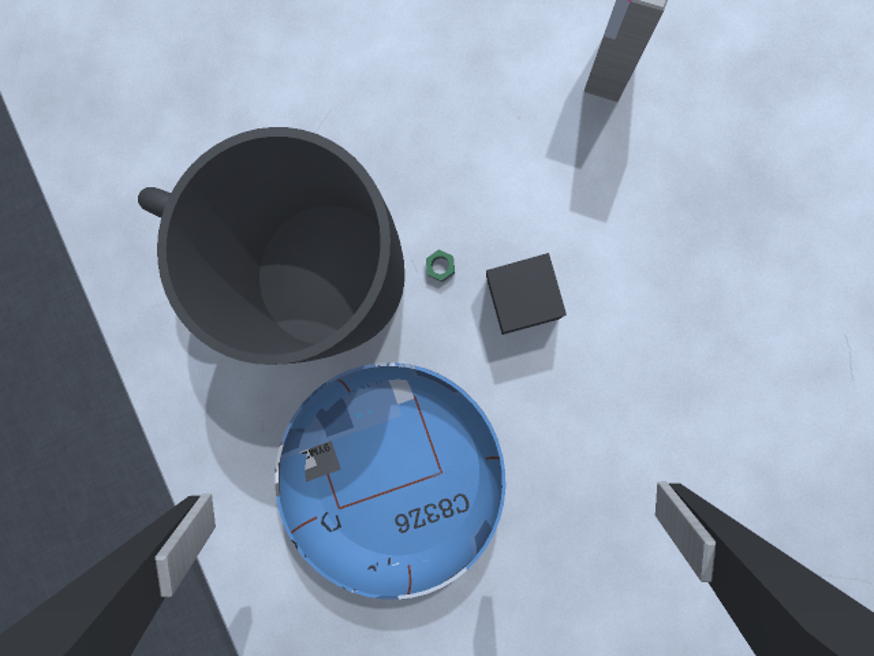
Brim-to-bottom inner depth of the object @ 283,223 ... 73 mm
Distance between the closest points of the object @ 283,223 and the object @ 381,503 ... 8 mm
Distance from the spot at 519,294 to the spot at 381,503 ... 116 mm
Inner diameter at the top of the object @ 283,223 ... 78 mm
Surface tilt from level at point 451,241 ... 0 deg
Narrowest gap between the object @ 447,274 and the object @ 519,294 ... 15 mm
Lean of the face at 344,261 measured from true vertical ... 90 deg
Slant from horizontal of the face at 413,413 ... 0 deg
